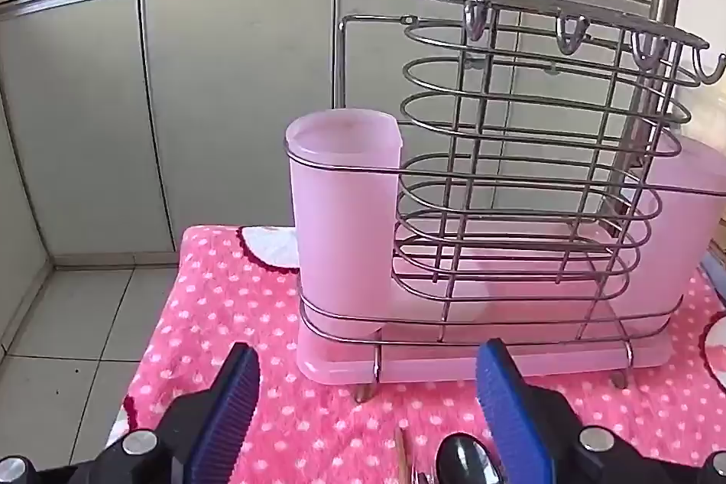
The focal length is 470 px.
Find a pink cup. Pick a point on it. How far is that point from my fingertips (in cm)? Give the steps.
Where the fingertips would meet: at (369, 354), depth ~ 13.1 cm
Pink cup: at (342, 212), depth ~ 23.5 cm
Ahead = object depth - fingertip depth = 23.5 - 13.1 = 10.4 cm
Right of the fingertips ~ -1.4 cm
Down from the fingertips ~ -4.5 cm
Distance = sqrt(ahead**2 + right**2 + down**2) = sqrt(10.4**2 + (-1.4)**2 + (-4.5)**2) = 11.4 cm
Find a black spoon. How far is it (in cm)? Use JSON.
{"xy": [470, 477], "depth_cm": 23.3}
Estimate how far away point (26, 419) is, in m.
0.71
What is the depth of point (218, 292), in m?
0.36
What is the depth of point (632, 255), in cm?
27.4
